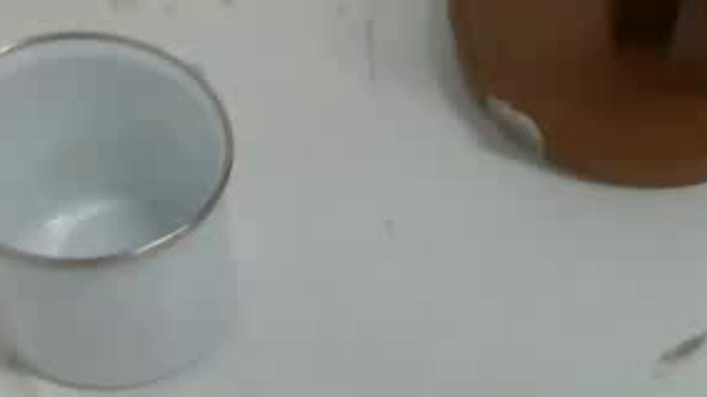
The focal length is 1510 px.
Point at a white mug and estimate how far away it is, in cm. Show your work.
Pixel: (81, 146)
Edges: (23, 42), (186, 363)
Size in pixels = sqrt((186 - 23)^2 + (363 - 42)^2) = 360 px
Real size ≈ 10.7 cm
Distance from the camera = focal length * real size / size in pixels = 1510 * 10.7 / 360 = 44.9 cm
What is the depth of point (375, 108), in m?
0.554
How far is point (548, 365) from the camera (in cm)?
51.4
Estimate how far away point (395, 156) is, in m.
0.545
